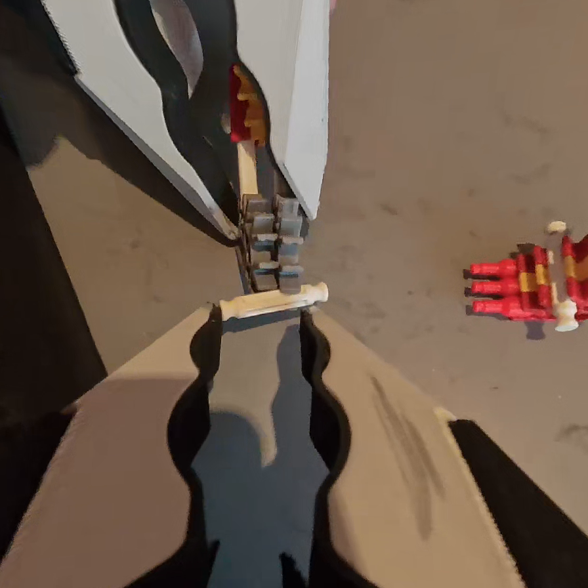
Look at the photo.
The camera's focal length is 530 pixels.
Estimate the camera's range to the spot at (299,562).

14.4 centimetres

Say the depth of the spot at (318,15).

13.9 centimetres

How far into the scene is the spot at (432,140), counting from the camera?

20.0 centimetres

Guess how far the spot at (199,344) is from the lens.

11.7 centimetres

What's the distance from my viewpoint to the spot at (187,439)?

9.5 centimetres

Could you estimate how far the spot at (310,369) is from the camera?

13.1 centimetres

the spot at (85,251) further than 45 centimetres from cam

no

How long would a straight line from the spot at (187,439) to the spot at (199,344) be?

2.7 centimetres

